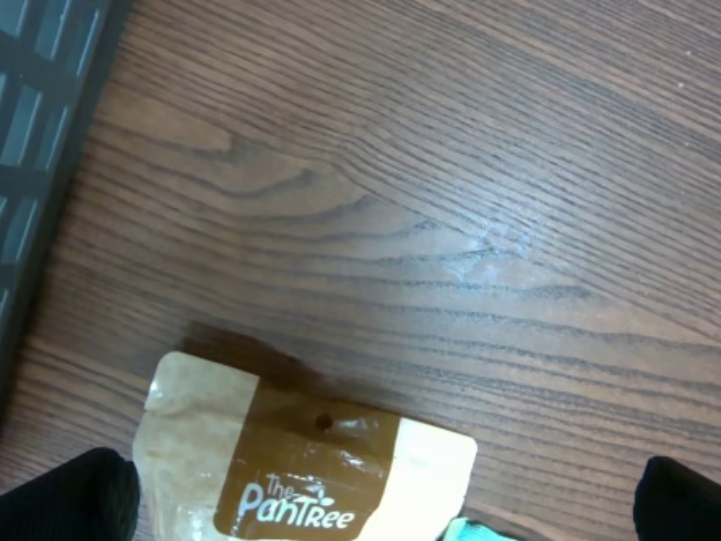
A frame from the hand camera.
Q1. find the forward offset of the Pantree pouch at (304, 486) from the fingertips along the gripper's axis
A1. The Pantree pouch at (304, 486) is 9.7cm ahead.

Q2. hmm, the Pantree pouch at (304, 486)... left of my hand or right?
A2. I'm going with left.

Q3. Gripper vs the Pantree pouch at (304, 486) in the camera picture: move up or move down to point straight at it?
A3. Go down to aim at the Pantree pouch at (304, 486).

